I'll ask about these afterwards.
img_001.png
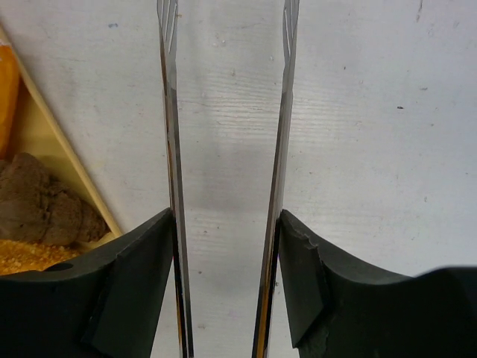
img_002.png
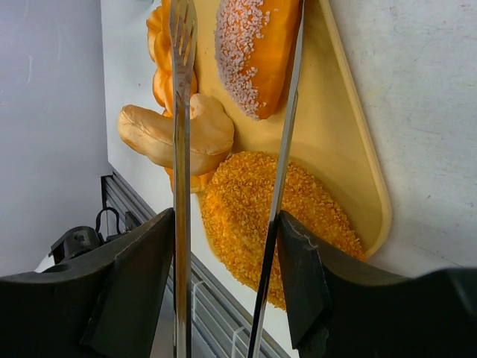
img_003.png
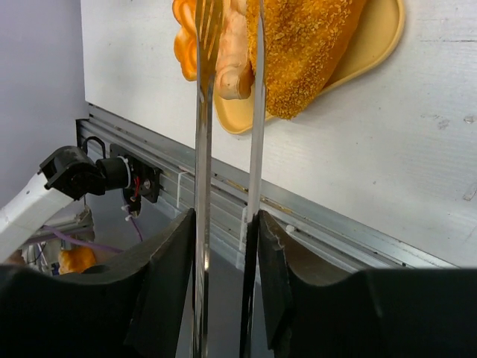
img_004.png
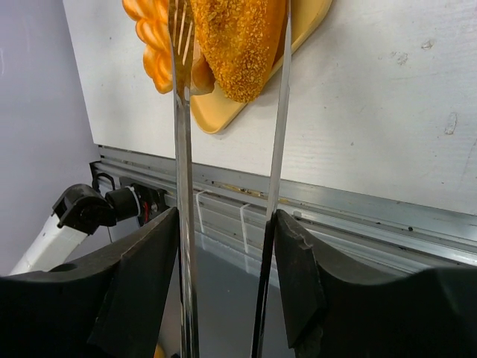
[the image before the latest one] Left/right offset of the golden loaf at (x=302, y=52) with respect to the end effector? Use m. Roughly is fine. Right: 0.05 m.
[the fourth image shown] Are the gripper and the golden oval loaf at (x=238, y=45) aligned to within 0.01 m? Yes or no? No.
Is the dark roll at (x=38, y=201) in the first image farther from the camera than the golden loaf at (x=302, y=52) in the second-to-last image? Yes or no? No.
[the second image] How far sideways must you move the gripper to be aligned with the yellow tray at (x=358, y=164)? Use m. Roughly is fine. Right: 0.08 m.
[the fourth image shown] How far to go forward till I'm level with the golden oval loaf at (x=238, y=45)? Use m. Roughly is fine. Around 0.14 m.
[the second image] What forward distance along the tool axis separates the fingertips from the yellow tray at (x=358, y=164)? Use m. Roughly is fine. Around 0.05 m.
